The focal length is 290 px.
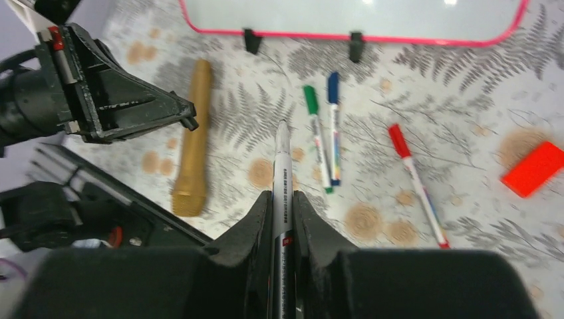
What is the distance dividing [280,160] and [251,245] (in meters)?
0.076

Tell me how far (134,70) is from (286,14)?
0.334 meters

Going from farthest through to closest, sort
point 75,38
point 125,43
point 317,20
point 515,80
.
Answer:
point 125,43
point 317,20
point 515,80
point 75,38

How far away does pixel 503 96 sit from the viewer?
28.8 cm

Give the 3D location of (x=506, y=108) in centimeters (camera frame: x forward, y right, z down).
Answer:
(28.5, 22.2, -5.4)

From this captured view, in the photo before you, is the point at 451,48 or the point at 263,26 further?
the point at 263,26

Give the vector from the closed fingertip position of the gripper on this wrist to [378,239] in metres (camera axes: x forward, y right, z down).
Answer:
(0.169, 0.104, 0.067)

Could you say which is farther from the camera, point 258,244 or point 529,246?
point 529,246

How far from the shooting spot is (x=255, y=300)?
0.065 meters

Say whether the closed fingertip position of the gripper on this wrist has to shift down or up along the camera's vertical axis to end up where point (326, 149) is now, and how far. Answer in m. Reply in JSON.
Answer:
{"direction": "up", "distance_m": 0.035}

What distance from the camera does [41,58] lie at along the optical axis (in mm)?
234

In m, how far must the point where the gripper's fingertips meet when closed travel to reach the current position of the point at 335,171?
0.199

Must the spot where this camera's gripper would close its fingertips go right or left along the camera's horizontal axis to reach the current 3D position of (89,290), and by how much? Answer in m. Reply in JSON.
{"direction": "left", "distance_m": 0.020}

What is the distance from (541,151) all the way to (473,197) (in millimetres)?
69

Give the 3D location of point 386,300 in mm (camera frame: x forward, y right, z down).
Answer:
(30, 11, 14)

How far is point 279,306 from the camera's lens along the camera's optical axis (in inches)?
3.71

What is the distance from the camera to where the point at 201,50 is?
1.533ft

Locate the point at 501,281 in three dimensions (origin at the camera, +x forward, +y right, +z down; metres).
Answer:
(0.031, 0.023, 0.013)

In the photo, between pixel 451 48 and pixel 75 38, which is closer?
pixel 75 38

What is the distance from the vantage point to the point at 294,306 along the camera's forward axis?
3.74 inches

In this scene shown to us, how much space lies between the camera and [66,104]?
236 mm

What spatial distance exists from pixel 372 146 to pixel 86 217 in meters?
0.429

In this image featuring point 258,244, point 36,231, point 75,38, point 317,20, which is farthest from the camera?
point 36,231

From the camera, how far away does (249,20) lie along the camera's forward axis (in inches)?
15.17

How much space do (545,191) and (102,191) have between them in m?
0.623

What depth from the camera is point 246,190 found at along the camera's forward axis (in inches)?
15.63

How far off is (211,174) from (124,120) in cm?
17.6
